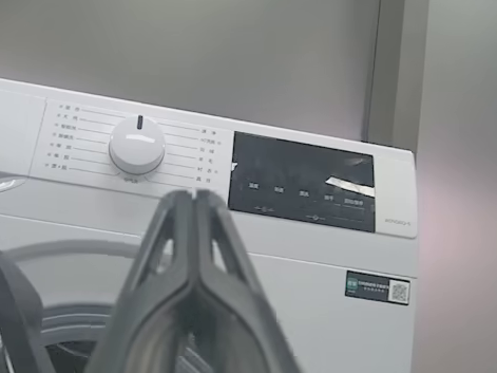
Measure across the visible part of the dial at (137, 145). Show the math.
Physical size ≈ 5.3 cm
Opposite edges: (109, 155), (163, 137)
Apparent size = sqrt((163 - 109)^2 + (155 - 137)^2) = 57 px
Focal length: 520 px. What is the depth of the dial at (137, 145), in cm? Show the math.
Depth = focal length * physical size / apparent size = 520 * 5.3 / 57 = 48.4 cm
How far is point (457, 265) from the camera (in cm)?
147.6
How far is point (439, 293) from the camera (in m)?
1.46
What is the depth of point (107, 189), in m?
0.48
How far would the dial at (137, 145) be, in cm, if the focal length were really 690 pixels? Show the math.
Depth = focal length * physical size / apparent size = 690 * 5.3 / 57 = 64.2 cm
